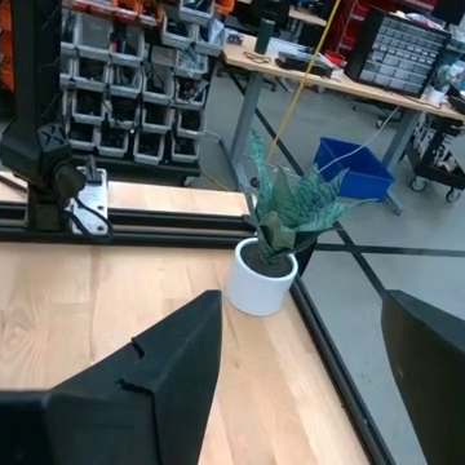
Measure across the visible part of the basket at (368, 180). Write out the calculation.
True size ≈ 58.2 cm
Edge pixels: (315, 161), (392, 181)
Apparent size = sqrt((392 - 315)^2 + (181 - 161)^2) = 80 px
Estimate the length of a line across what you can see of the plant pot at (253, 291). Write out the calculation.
True size ≈ 8.7 cm
Edge pixels: (231, 265), (285, 293)
Apparent size = sqrt((285 - 231)^2 + (293 - 265)^2) = 61 px
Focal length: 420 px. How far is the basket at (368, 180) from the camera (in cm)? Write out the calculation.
Distance from the camera = focal length * true size / apparent size = 420 * 58.2 / 80 = 305.6 cm
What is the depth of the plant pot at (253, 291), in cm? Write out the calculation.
Distance from the camera = focal length * true size / apparent size = 420 * 8.7 / 61 = 59.9 cm
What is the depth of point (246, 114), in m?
2.72
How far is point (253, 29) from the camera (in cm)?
277.7
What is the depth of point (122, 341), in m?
0.51
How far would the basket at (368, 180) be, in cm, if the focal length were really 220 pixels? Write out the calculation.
Distance from the camera = focal length * true size / apparent size = 220 * 58.2 / 80 = 160.1 cm
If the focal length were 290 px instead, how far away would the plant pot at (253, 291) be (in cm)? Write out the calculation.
Distance from the camera = focal length * true size / apparent size = 290 * 8.7 / 61 = 41.4 cm
